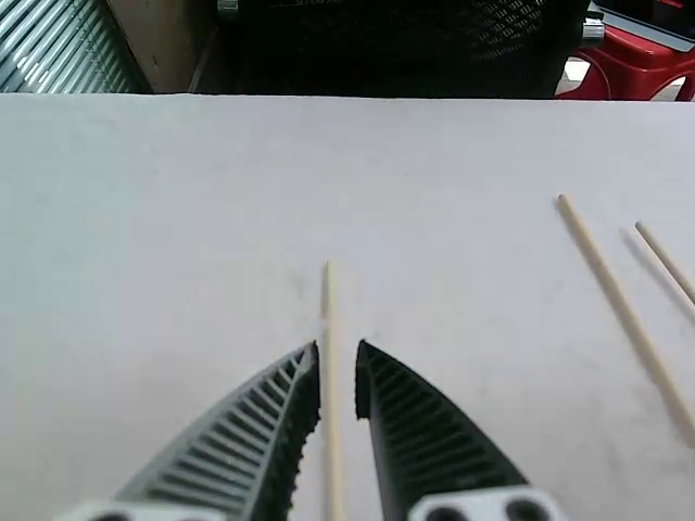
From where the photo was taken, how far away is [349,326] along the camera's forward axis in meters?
0.258

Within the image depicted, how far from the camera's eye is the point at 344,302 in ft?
0.870

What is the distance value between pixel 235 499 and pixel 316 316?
0.177m

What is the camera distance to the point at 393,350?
9.80 inches

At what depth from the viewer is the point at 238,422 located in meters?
0.101

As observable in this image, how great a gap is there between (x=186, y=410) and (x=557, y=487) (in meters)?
0.169

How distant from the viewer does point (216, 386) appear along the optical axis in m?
0.238

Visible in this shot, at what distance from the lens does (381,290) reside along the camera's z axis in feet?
0.881

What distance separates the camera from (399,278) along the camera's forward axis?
0.895 ft

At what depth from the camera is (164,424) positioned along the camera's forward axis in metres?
0.230

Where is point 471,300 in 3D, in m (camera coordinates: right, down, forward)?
(0.071, 0.024, 0.265)

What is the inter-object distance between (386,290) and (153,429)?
0.133 metres

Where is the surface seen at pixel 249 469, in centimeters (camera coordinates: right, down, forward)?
(-1.6, 3.9, 9.0)

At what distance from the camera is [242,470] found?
90 mm

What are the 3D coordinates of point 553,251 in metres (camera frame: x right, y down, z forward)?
(0.121, -0.003, 0.280)
